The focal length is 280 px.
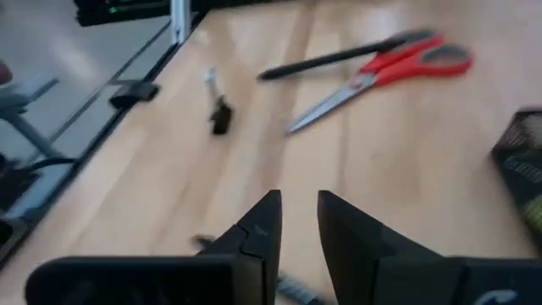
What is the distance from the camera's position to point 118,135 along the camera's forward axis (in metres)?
0.27

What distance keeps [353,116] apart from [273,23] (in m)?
0.22

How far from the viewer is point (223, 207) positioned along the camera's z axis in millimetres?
192

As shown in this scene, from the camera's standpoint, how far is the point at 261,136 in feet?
0.76

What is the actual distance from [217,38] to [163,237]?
0.953 feet

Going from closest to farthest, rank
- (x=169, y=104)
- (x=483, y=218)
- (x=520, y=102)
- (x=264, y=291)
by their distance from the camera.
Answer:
(x=264, y=291) < (x=483, y=218) < (x=520, y=102) < (x=169, y=104)

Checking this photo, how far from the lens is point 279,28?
364mm

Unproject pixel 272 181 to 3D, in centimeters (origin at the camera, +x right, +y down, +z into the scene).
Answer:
(0.0, 2.0, 19.9)

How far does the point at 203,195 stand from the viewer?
203 millimetres

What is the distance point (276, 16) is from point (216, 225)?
323 millimetres

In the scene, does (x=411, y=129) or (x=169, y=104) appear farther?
(x=169, y=104)

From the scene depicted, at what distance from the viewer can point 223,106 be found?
245 mm

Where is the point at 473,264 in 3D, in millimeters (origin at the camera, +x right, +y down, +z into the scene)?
(26, 14, 34)

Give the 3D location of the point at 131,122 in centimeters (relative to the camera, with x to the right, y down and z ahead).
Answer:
(-14.7, -3.3, 28.4)

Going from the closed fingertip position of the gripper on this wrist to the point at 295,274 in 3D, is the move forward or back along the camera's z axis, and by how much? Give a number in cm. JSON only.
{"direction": "forward", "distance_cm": 4.4}

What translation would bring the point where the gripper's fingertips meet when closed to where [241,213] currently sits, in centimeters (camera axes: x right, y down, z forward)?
(-3.1, 2.2, 7.7)

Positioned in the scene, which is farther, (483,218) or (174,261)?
(483,218)

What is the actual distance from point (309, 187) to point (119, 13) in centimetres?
53.1

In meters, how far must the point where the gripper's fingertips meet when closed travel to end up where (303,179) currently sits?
0.09

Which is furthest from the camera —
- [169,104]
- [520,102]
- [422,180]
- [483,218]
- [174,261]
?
[169,104]

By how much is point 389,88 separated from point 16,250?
321mm

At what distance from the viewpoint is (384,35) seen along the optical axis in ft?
0.99

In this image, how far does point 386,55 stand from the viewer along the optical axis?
0.845 ft

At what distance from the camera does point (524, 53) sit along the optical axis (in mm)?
237

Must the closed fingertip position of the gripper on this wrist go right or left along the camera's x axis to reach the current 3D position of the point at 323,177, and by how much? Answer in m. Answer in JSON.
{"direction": "right", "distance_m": 0.025}

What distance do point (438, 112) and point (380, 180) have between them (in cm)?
8.1

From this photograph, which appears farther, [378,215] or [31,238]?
[31,238]
